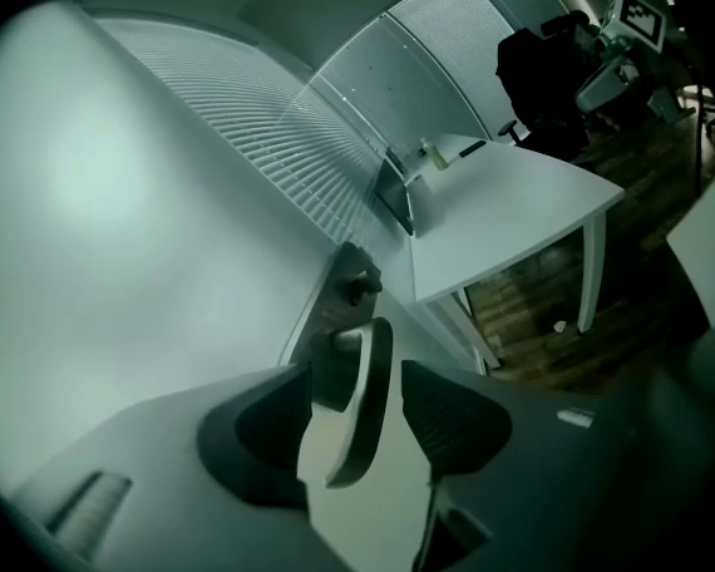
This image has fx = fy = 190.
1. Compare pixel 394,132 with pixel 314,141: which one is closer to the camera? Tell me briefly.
Of pixel 394,132 and pixel 314,141, the camera is closer to pixel 314,141.
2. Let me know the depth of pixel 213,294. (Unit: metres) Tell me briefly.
The range from the camera to pixel 213,294 is 0.167 m.
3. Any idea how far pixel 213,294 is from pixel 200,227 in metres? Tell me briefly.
The real-world distance between pixel 213,294 and pixel 200,227 is approximately 0.084 m.
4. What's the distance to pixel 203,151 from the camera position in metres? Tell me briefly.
The distance between the lens and pixel 203,151 is 0.204 m.
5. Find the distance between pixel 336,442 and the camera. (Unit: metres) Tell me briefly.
The camera is separated from pixel 336,442 by 0.197 m.
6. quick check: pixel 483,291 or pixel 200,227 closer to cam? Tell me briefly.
Of pixel 483,291 and pixel 200,227, the one in front from the camera's view is pixel 200,227.
